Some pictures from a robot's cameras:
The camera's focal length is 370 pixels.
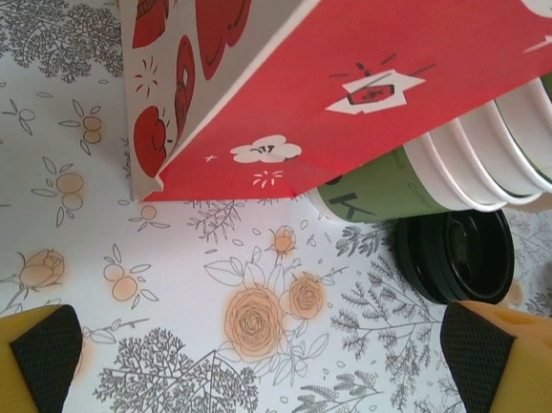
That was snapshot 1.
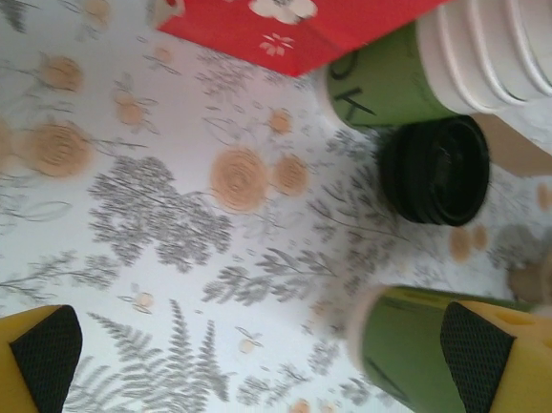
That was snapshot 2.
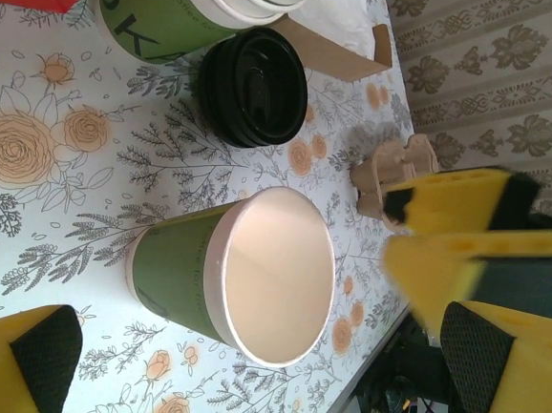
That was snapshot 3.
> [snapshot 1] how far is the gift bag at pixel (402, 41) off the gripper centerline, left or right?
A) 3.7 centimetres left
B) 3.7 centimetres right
B
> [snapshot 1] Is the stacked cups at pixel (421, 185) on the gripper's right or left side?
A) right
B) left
A
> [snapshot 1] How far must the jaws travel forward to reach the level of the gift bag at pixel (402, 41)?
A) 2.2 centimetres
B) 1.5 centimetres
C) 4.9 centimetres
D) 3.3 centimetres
D
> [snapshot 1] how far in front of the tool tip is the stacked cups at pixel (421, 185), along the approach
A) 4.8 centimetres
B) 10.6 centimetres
B
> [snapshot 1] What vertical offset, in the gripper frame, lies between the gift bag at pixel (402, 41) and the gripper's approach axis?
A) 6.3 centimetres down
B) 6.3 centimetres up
B
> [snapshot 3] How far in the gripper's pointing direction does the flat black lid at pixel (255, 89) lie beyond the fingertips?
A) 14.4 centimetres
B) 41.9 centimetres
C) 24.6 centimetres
C
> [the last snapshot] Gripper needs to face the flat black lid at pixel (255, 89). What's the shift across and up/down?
0.0 centimetres left / 0.8 centimetres up
